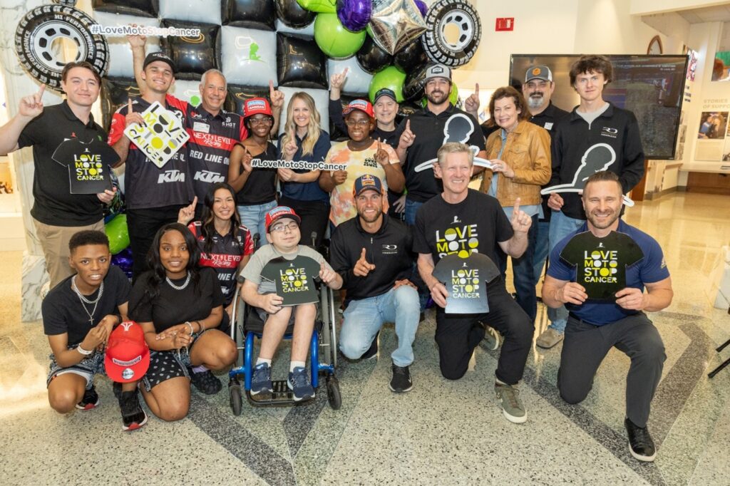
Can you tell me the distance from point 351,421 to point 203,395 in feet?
3.00

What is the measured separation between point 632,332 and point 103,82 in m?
3.85

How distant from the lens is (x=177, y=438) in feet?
7.75

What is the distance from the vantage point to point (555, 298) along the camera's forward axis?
2539 millimetres

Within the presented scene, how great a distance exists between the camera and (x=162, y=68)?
3.01 meters

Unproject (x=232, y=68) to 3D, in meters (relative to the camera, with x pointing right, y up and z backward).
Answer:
(-1.07, 1.41, -3.81)

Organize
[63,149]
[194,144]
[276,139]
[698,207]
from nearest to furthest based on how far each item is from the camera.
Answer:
[63,149] → [194,144] → [276,139] → [698,207]

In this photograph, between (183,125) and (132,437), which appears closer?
(132,437)

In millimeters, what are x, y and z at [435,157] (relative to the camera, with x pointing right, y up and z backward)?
(511, 620, -3441)

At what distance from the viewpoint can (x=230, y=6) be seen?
3.69m

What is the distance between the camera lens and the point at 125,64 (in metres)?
3.55

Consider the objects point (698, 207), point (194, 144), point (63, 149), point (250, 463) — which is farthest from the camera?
point (698, 207)

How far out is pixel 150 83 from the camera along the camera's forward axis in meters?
3.03

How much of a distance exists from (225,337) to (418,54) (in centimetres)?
279

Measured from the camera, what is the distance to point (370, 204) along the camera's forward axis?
9.43 ft

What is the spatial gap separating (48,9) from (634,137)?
3.91 meters

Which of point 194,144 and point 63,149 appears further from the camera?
point 194,144

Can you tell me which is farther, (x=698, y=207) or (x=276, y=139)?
(x=698, y=207)

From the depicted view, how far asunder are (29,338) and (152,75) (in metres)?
2.15

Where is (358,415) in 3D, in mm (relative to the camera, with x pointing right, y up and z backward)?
(-37, -935, -2568)

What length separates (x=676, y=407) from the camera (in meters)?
2.67

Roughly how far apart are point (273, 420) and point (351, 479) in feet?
2.05

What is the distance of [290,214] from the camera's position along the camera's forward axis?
8.82 ft
